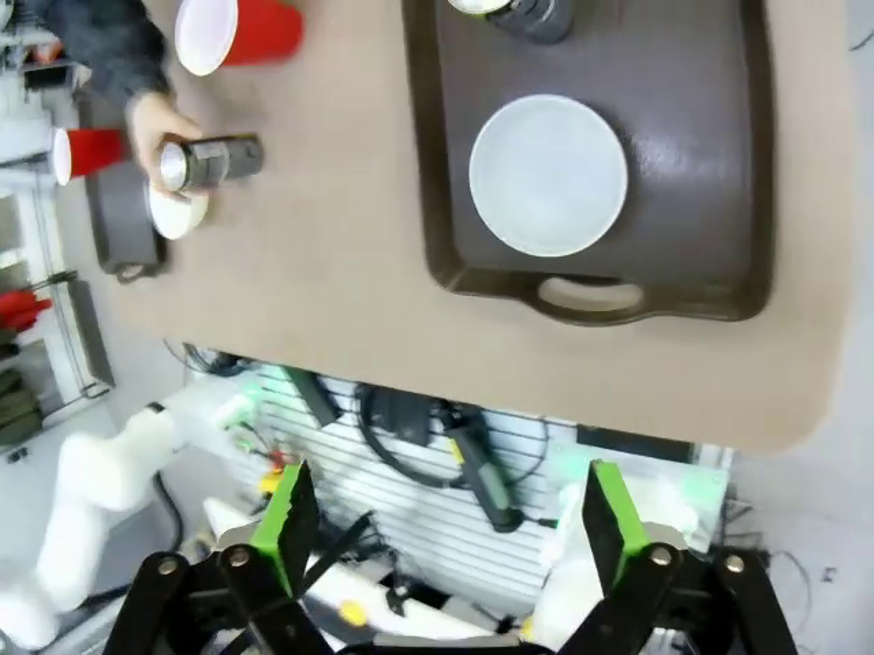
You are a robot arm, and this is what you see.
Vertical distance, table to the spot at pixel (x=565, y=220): 1.6 centimetres
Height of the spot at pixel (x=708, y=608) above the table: 31.3 centimetres
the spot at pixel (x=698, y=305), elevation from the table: 1.9 centimetres
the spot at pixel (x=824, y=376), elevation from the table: 0.0 centimetres
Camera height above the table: 38.9 centimetres
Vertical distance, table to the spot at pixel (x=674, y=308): 2.3 centimetres
